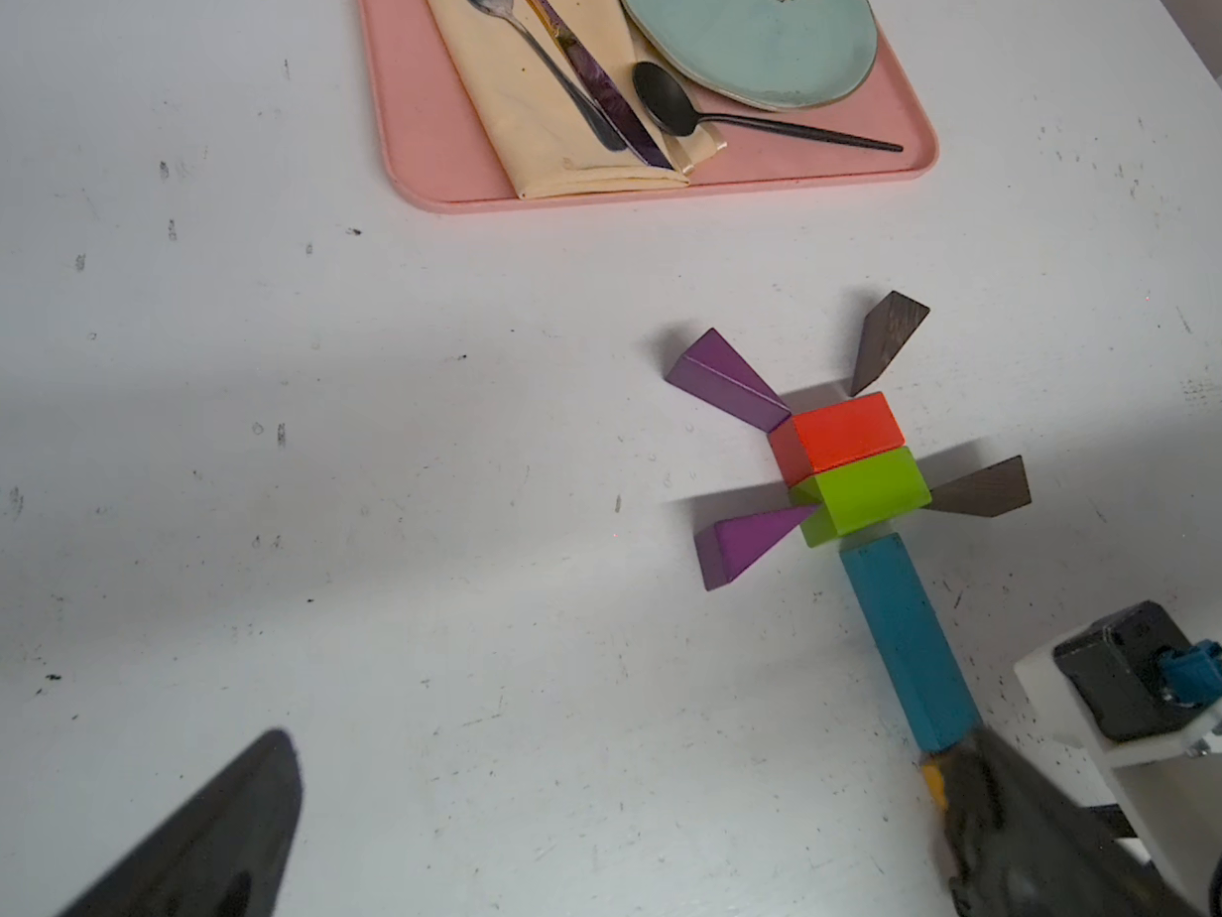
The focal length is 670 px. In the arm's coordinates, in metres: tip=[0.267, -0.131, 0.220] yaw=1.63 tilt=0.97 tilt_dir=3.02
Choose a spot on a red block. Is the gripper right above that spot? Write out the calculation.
Red block: pixel (834, 435)
Where the gripper would land: (492, 754)
Gap right in the picture ≈ 0.158 m
Gap up in the picture ≈ 0.135 m
Picture right, in the arm's axes = (cos(yaw), sin(yaw)) = (cos(1.63), sin(1.63)) = (-0.059, 0.998)
Picture up, in the arm's axes = (-sin(yaw), cos(yaw)) = (-0.998, -0.059)
Move = gap right · picture right + gap up · picture up = 0.158 · (-0.059, 0.998) + 0.135 · (-0.998, -0.059) = (-0.144, 0.150) m
Target = tip + move = (0.267, -0.131) + (-0.144, 0.150) = (0.123, 0.019) m
Distance to move = √((-0.144)² + 0.150²) = 0.208 m
Lined up (within 0.02 m)? 0.208 ≥ 0.02, so no
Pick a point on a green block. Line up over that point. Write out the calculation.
Green block: pixel (874, 488)
Where the gripper would land: (492, 754)
Gap right in the picture ≈ 0.176 m
Gap up in the picture ≈ 0.111 m
Picture right, in the arm's axes = (cos(yaw), sin(yaw)) = (cos(1.63), sin(1.63)) = (-0.059, 0.998)
Picture up, in the arm's axes = (-sin(yaw), cos(yaw)) = (-0.998, -0.059)
Move = gap right · picture right + gap up · picture up = 0.176 · (-0.059, 0.998) + 0.111 · (-0.998, -0.059) = (-0.121, 0.169) m
Target = tip + move = (0.267, -0.131) + (-0.121, 0.169) = (0.146, 0.038) m
Distance to move = √((-0.121)² + 0.169²) = 0.208 m
Lined up before the move (within 0.02 m)? 0.208 ≥ 0.02, so no
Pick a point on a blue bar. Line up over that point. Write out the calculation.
Blue bar: pixel (933, 692)
Where the gripper would land: (492, 754)
Gap right in the picture ≈ 0.203 m
Gap up in the picture ≈ 0.024 m
Picture right, in the arm's axes = (cos(yaw), sin(yaw)) = (cos(1.63), sin(1.63)) = (-0.059, 0.998)
Picture up, in the arm's axes = (-sin(yaw), cos(yaw)) = (-0.998, -0.059)
Move = gap right · picture right + gap up · picture up = 0.203 · (-0.059, 0.998) + 0.024 · (-0.998, -0.059) = (-0.036, 0.201) m
Target = tip + move = (0.267, -0.131) + (-0.036, 0.201) = (0.231, 0.070) m
Distance to move = √((-0.036)² + 0.201²) = 0.204 m
Lined up before the move (within 0.02 m)? 0.204 ≥ 0.02, so no
